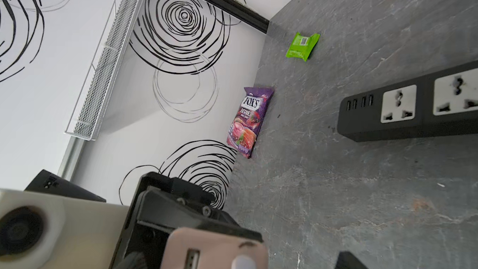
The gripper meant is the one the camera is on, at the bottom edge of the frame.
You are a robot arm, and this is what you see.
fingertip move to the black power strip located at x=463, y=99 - right 18.1 cm; up 2.0 cm; forward 12.2 cm
